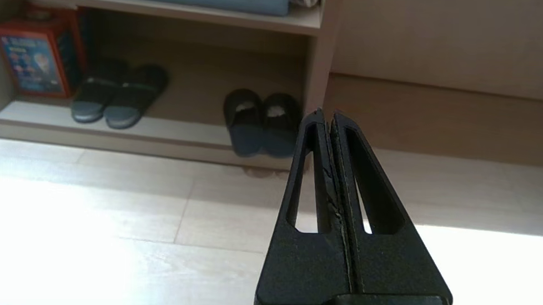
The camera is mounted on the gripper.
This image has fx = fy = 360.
So how far is the slippers at x=256, y=124 from the point at x=479, y=183? Answer in inches.

26.7

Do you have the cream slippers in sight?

No.

